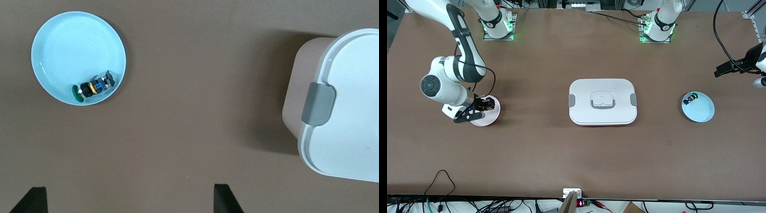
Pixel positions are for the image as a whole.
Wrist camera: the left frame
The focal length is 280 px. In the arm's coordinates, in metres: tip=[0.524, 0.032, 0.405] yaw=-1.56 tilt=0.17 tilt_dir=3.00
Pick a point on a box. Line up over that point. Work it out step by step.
Box: at (352, 117)
Where the gripper would land: (150, 61)
Offset right in the image ≈ 0.312 m
Offset up in the image ≈ -0.062 m
Image right, in the arm's axes = (cos(yaw), sin(yaw)) = (cos(-1.56), sin(-1.56)) = (0.011, -1.000)
Image up, in the arm's axes = (-sin(yaw), cos(yaw)) = (1.000, 0.011)
Move = offset right × image right + offset up × image up = 0.312 × (0.011, -1.000) + (-0.062) × (1.000, 0.011) = (-0.059, -0.313) m
New position = tip + move = (0.524, 0.032) + (-0.059, -0.313) = (0.465, -0.281) m
Length of the move = √((-0.059)² + (-0.313)²) = 0.319 m
Lined up already (within 0.02 m)? 0.319 ≥ 0.02, so no
